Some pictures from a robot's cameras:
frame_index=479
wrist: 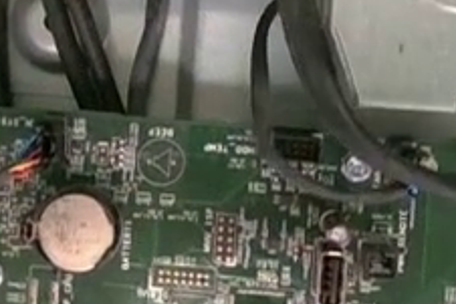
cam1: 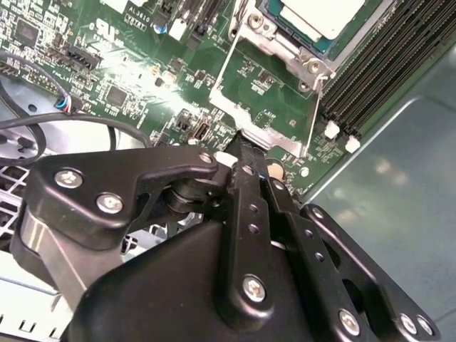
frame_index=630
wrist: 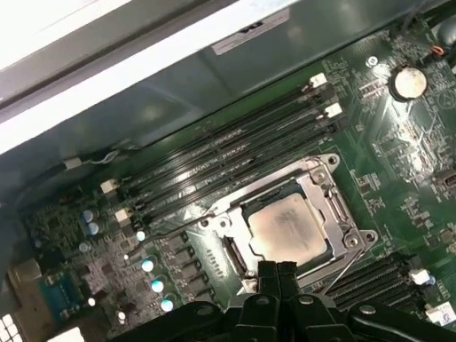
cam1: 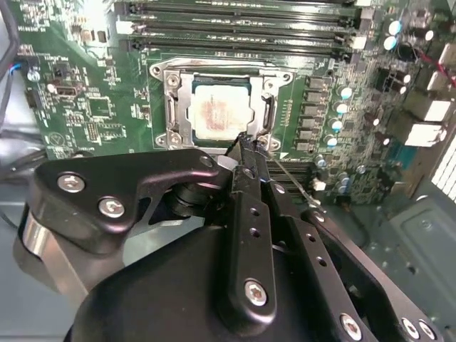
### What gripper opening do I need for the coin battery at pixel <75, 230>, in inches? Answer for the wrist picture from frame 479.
About 0.8 inches.

